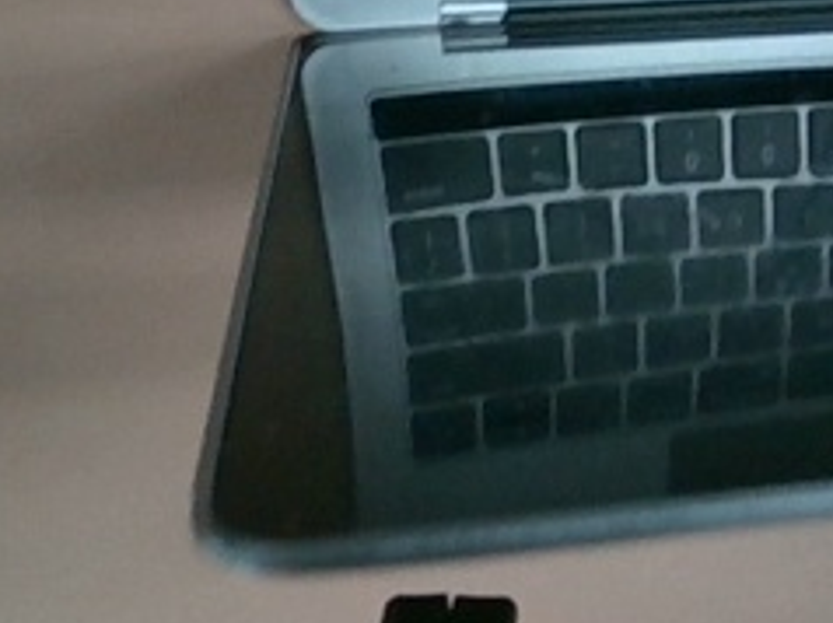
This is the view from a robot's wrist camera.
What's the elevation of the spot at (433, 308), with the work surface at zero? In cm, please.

12.4 cm

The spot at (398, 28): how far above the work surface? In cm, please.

0.0 cm

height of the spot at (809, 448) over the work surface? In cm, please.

16.7 cm

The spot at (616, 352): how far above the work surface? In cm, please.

14.0 cm

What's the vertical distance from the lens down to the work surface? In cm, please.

30.1 cm

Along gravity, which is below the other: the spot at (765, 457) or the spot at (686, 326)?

the spot at (686, 326)

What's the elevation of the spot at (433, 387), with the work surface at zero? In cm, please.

14.6 cm

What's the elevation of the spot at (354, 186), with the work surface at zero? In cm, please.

7.9 cm

